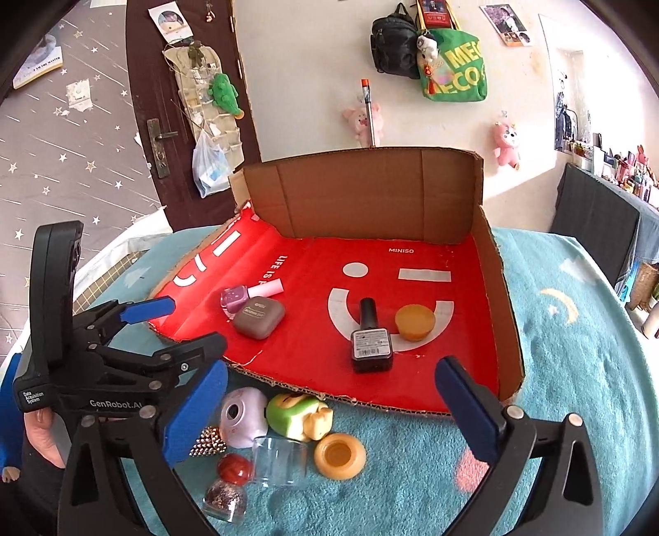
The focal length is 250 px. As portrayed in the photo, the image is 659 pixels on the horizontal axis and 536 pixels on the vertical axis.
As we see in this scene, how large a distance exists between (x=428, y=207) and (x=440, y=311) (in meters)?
0.148

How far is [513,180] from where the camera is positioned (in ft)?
3.369

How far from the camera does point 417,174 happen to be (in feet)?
0.951

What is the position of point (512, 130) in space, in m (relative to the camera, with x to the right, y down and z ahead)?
(0.904, -0.776, 0.825)

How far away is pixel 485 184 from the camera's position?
1110mm

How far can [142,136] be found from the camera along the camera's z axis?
62.4 centimetres

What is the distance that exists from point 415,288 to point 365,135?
1103 millimetres

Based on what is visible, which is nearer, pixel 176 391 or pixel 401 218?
pixel 176 391

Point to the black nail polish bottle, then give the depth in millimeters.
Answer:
[370, 338], 208 millimeters

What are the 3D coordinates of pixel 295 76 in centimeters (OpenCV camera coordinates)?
(-19.0, -115.2, 101.9)

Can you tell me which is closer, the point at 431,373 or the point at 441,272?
the point at 431,373

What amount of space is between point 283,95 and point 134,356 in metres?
1.508

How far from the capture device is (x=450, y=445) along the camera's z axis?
0.142 metres

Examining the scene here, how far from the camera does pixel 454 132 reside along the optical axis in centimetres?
100.1

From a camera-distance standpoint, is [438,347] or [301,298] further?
[301,298]

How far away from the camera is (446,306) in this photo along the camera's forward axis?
9.74 inches

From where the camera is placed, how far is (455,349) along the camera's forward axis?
8.01 inches

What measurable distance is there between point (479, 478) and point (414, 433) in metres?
0.064

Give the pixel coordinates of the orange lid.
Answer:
(415, 322)
